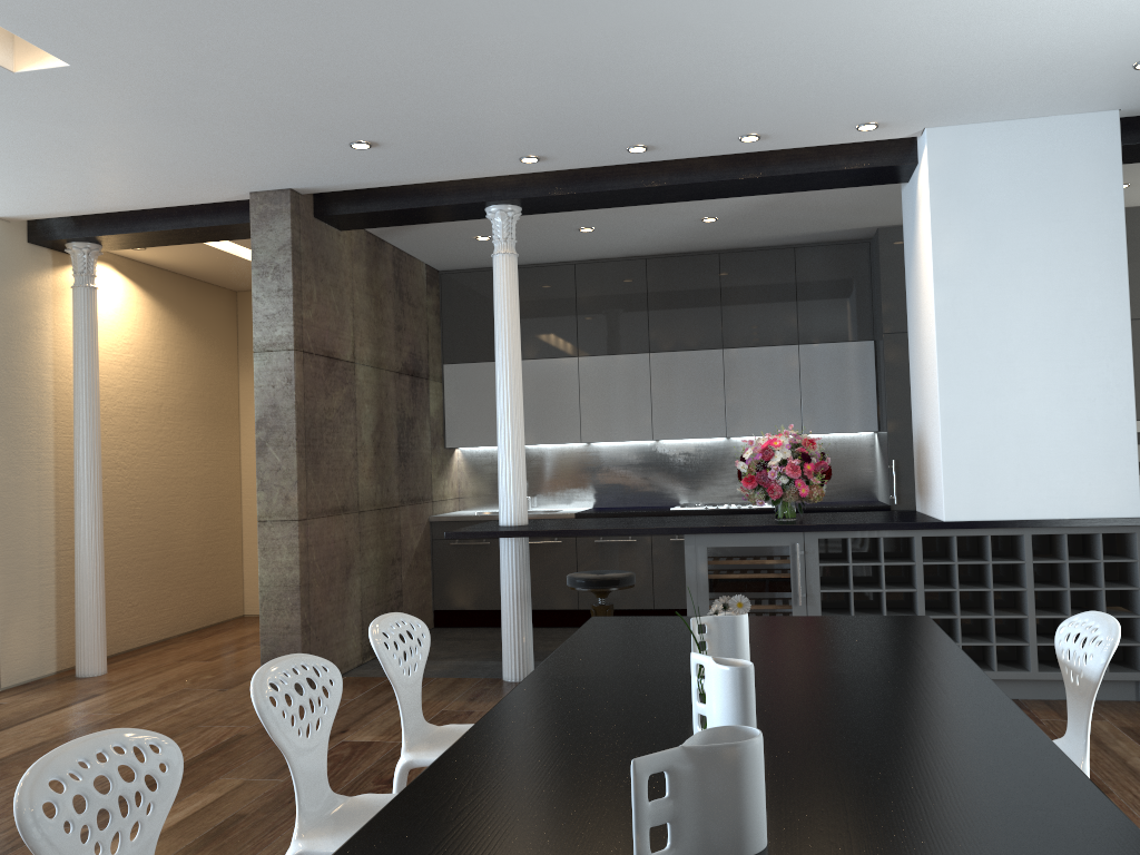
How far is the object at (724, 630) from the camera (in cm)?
246.9
